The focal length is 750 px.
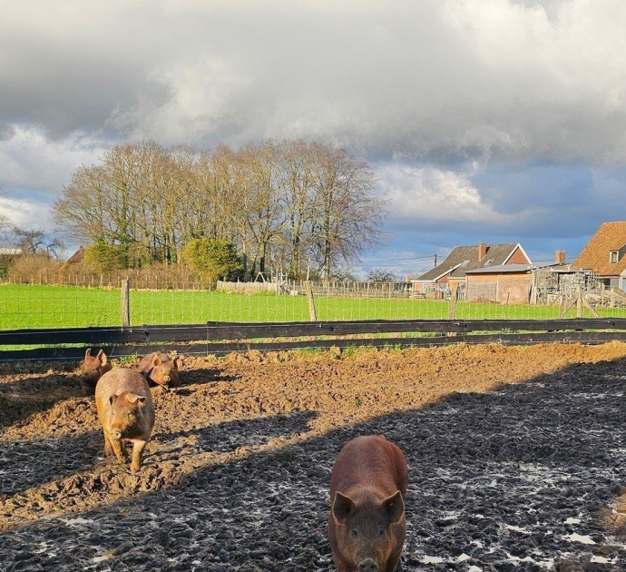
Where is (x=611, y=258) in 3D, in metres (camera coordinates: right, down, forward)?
(22.91, -2.13, 56.16)

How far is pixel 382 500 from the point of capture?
438 cm

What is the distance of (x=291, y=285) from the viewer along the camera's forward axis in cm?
5517

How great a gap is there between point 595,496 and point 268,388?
702 centimetres

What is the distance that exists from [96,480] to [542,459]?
469 cm

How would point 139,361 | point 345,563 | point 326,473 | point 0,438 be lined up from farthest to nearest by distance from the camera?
point 139,361, point 0,438, point 326,473, point 345,563

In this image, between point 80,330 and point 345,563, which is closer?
point 345,563

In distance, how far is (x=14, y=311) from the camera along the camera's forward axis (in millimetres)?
29206

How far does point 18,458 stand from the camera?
27.8 ft

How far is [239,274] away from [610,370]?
44181mm

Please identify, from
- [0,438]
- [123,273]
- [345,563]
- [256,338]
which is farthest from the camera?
[123,273]

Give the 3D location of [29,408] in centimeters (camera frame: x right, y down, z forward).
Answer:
(-404, 175, 1104)

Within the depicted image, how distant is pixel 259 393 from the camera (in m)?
12.4

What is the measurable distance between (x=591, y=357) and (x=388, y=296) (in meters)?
29.4

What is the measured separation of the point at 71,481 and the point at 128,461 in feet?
3.25

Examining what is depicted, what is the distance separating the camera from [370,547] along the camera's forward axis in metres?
4.18

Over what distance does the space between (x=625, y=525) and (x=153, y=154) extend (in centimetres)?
5683

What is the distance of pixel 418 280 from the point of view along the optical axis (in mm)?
78767

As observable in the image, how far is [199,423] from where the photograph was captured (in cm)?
1017

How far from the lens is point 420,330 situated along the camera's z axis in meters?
19.4

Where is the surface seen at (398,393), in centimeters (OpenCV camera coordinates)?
(146, 182, 1260)

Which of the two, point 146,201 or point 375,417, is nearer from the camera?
point 375,417

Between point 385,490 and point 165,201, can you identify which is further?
point 165,201
